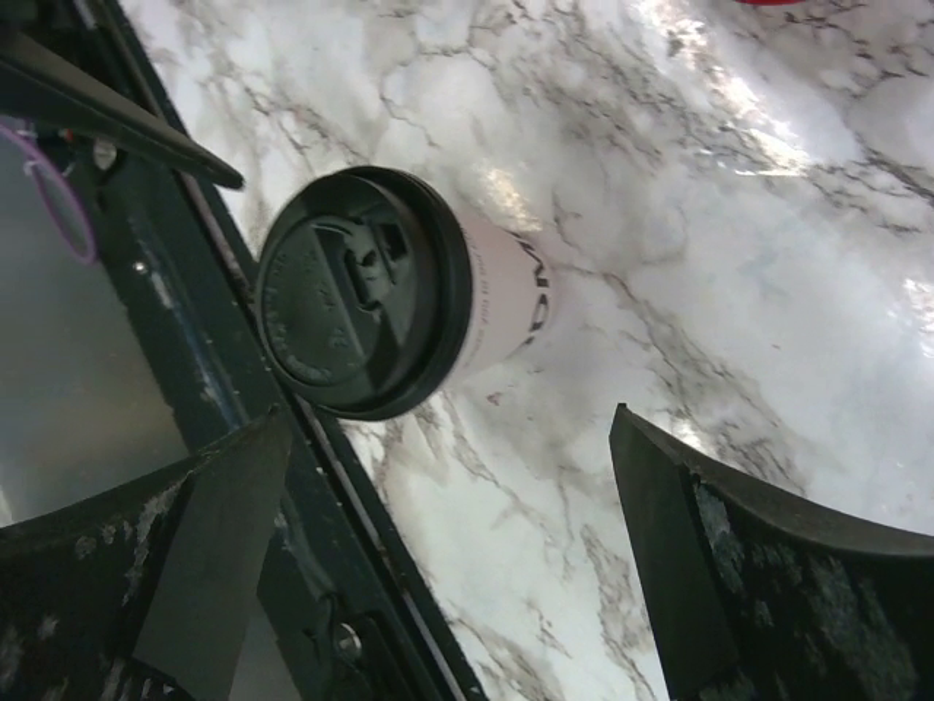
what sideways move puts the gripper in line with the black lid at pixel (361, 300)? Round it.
Roughly 3 cm to the left.
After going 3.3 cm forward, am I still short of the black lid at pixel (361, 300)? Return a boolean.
True
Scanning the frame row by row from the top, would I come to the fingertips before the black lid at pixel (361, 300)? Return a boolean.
False.
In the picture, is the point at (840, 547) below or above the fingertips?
In the picture, the point at (840, 547) is below the fingertips.
